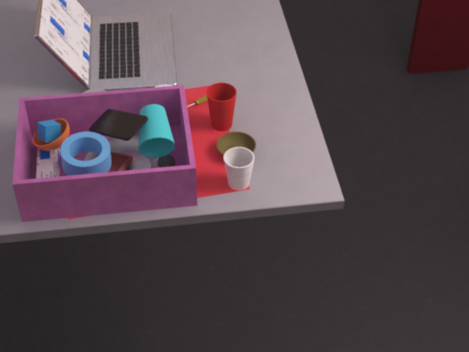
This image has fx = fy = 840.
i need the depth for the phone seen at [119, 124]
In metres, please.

1.97 metres

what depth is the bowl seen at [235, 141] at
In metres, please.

2.10 metres

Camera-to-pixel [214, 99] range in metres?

2.13 metres

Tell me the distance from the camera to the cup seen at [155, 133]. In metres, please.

1.92 metres

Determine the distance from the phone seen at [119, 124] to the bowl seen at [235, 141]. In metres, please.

0.30 metres

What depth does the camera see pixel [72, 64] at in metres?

2.22 metres

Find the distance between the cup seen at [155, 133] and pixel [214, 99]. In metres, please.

0.27 metres

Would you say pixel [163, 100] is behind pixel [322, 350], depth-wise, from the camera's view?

no

